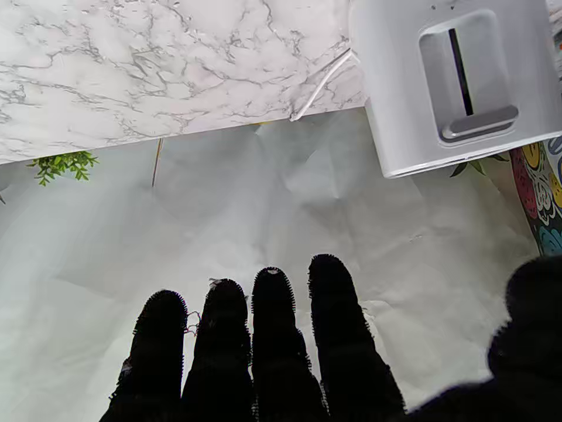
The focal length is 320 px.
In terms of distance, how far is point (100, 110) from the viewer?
1.349 ft

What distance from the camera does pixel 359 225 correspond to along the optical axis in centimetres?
97.3

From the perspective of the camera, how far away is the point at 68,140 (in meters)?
0.49

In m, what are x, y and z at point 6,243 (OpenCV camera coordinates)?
(-0.567, 0.067, 0.659)

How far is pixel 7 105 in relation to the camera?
1.118 ft

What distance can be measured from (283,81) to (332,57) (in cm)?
7.8

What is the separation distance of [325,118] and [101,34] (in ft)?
2.66

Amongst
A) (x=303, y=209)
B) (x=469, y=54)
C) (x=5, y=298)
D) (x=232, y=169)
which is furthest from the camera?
(x=303, y=209)

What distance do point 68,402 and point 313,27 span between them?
83.5 cm

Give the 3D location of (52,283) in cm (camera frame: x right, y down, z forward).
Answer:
(-48.5, 15.4, 67.8)

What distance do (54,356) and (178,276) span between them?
0.29 meters

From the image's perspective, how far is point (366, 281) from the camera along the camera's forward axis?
3.014ft

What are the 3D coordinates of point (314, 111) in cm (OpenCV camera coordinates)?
(6.7, -19.8, 63.6)

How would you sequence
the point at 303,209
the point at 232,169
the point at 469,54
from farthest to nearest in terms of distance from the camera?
the point at 303,209 > the point at 232,169 > the point at 469,54

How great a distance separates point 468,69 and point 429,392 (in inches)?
35.76

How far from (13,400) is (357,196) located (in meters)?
0.96

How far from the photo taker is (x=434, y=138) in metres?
0.24

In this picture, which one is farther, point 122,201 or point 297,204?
point 297,204

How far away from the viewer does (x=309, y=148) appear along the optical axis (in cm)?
99.9

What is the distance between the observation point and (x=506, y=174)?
105.9 centimetres

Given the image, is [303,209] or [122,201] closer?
[122,201]

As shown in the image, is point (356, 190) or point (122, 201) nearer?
point (122, 201)

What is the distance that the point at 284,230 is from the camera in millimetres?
958
